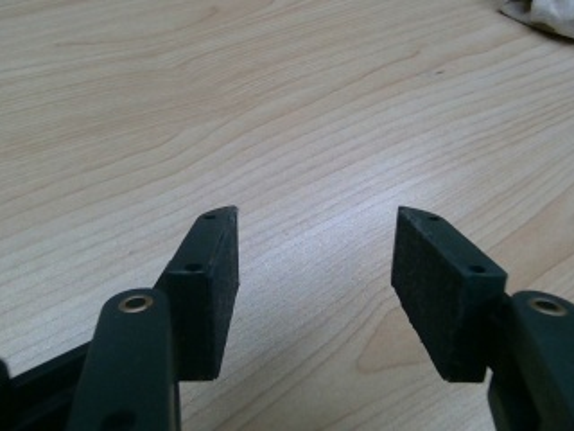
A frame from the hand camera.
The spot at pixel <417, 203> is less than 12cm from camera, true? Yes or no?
no
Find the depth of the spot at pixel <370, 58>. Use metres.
0.234m
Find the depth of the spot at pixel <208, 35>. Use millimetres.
235mm
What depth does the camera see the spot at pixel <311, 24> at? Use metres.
0.250m
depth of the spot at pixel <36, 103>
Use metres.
0.194m
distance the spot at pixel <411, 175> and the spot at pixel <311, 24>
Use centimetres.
12.9cm
